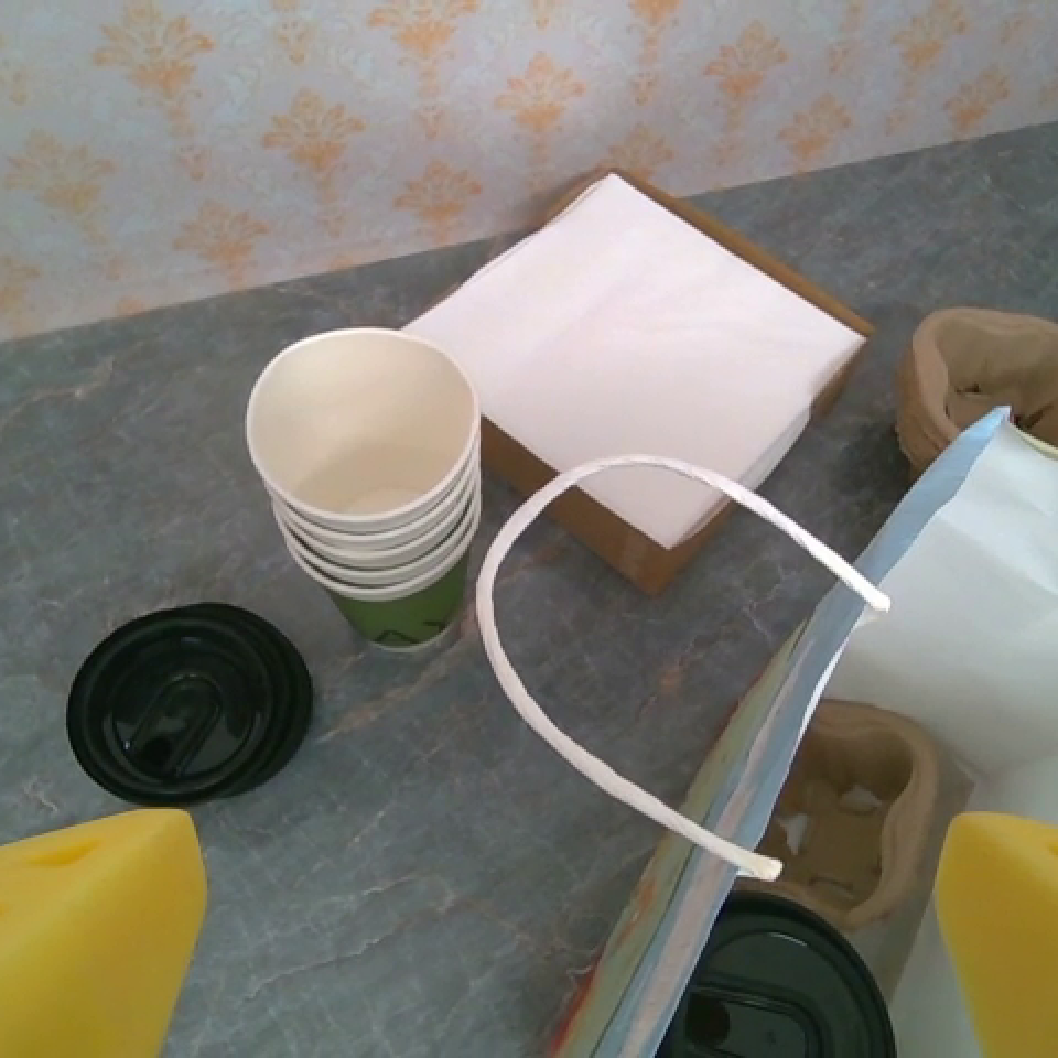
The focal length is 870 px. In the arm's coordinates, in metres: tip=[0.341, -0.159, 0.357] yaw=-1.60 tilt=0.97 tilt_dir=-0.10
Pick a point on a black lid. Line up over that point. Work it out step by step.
Black lid: pixel (195, 699)
Spot straight below the gripper: (500, 980)
Offset right in the picture: about -0.145 m
Offset up in the picture: about 0.113 m
Picture right, in the arm's axes = (cos(yaw), sin(yaw)) = (cos(-1.60), sin(-1.60)) = (-0.029, -1.000)
Picture up, in the arm's axes = (-sin(yaw), cos(yaw)) = (1.000, -0.029)
Move = offset right * picture right + offset up * picture up = -0.145 * (-0.029, -1.000) + 0.113 * (1.000, -0.029) = (0.117, 0.142) m
Target = tip + move = (0.341, -0.159) + (0.117, 0.142) = (0.458, -0.017) m
Length of the move = sqrt(0.117^2 + 0.142^2) = 0.184 m
Lined up already (within 0.02 m)? 0.184 >= 0.02, so no
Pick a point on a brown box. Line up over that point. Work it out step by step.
Brown box: pixel (609, 538)
Spot straight below the gripper: (500, 980)
Offset right in the picture: about 0.053 m
Offset up in the picture: about 0.216 m
Picture right, in the arm's axes = (cos(yaw), sin(yaw)) = (cos(-1.60), sin(-1.60)) = (-0.029, -1.000)
Picture up, in the arm's axes = (-sin(yaw), cos(yaw)) = (1.000, -0.029)
Move = offset right * picture right + offset up * picture up = 0.053 * (-0.029, -1.000) + 0.216 * (1.000, -0.029) = (0.214, -0.059) m
Target = tip + move = (0.341, -0.159) + (0.214, -0.059) = (0.555, -0.218) m
Length of the move = sqrt(0.214^2 + (-0.059)^2) = 0.222 m
Lined up already (within 0.02 m)? 0.222 >= 0.02, so no
